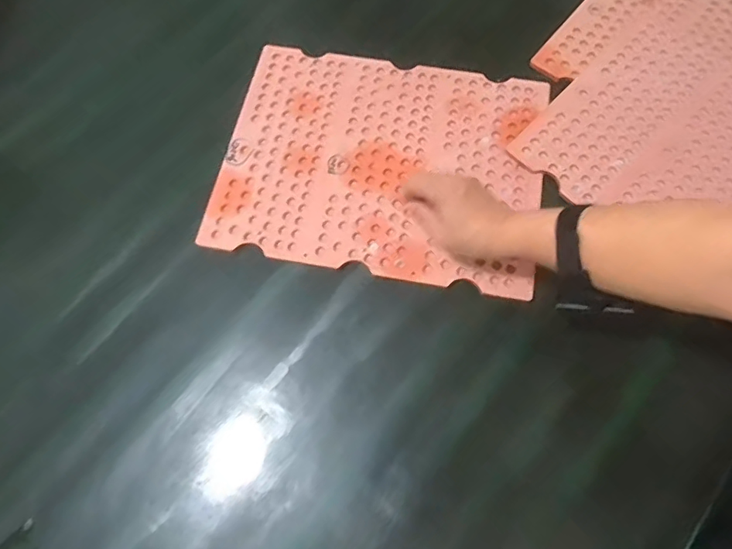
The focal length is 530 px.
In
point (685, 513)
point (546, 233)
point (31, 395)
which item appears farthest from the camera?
point (31, 395)

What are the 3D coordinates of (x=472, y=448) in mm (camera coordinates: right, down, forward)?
(108, 172, 542)

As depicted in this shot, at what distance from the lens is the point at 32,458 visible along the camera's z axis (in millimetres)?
542

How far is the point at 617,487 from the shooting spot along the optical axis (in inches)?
20.69

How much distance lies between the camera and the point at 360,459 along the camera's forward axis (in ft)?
1.74

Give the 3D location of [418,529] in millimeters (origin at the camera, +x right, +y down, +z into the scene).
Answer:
(50, 236, 517)

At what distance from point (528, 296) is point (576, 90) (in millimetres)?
270

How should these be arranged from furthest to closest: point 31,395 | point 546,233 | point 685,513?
point 31,395, point 685,513, point 546,233

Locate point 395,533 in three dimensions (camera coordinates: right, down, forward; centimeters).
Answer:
(2.9, 23.9, 51.4)

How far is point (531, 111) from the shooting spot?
634 mm

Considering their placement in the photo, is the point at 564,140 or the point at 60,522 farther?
the point at 564,140

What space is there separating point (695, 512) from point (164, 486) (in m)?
0.51

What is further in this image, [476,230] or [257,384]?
[257,384]

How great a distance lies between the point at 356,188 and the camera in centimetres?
61.4

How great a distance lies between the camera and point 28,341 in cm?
60.5

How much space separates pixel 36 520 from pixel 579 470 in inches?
20.00

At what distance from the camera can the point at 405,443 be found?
537mm

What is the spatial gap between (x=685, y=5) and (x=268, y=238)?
61.6 centimetres

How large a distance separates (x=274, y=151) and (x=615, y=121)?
413 mm

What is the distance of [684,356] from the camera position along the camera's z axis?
536 mm

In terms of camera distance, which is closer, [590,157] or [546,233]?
[546,233]

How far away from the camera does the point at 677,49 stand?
0.62 metres

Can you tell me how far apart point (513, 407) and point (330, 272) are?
0.24 meters
